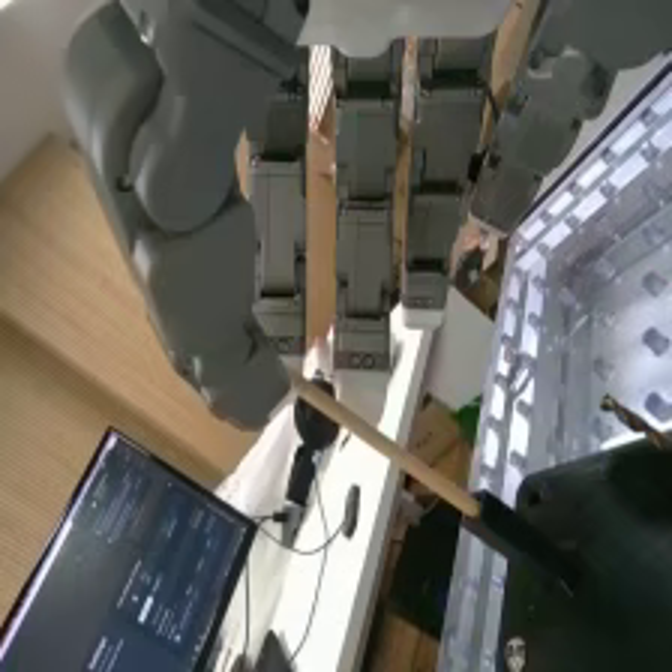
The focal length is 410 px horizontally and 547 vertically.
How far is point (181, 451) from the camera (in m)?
2.326
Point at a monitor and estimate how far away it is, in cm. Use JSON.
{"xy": [142, 571], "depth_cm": 73.4}
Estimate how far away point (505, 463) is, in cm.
23.4
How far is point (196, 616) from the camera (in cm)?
72.8
